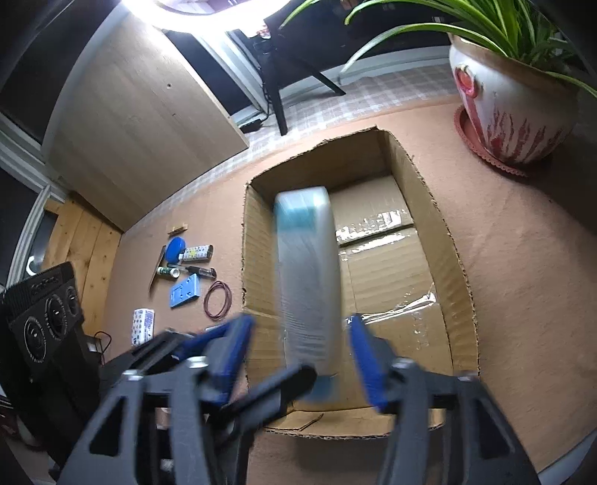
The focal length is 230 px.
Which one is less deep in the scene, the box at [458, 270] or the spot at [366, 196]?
box at [458, 270]

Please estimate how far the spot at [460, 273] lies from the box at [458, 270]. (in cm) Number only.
0.3

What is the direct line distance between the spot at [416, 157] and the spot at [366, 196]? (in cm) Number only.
8.9

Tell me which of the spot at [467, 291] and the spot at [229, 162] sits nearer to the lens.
spot at [467, 291]

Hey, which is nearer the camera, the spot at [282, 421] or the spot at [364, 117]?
spot at [282, 421]

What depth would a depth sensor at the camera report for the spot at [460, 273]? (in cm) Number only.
13.0

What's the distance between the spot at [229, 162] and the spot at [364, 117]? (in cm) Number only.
27.7

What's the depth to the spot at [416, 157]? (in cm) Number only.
24.2

